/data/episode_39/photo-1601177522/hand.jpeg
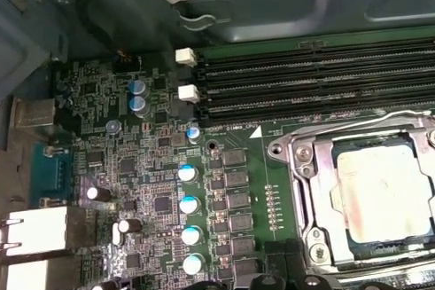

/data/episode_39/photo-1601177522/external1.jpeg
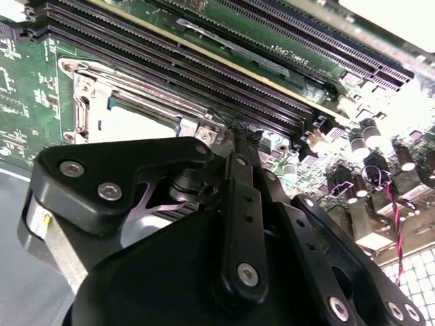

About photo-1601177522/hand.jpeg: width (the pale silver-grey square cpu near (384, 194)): 5 cm
